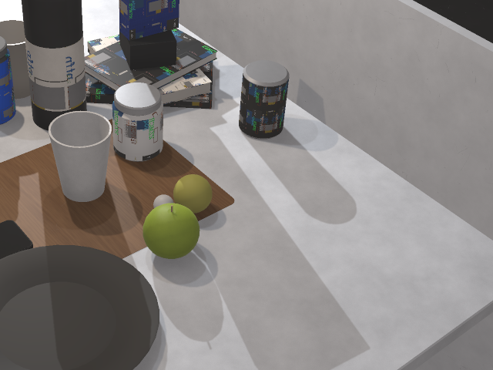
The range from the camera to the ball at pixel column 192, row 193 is 127 centimeters.
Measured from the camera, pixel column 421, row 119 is 149 centimeters away.
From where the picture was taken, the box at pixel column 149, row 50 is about 148 centimeters away.
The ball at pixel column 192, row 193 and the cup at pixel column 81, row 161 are 16 centimeters apart.
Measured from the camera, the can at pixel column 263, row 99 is 141 centimeters away.
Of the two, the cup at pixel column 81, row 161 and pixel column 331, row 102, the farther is pixel column 331, row 102.
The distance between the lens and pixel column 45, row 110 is 142 centimeters.
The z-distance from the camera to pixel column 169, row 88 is 149 centimeters.
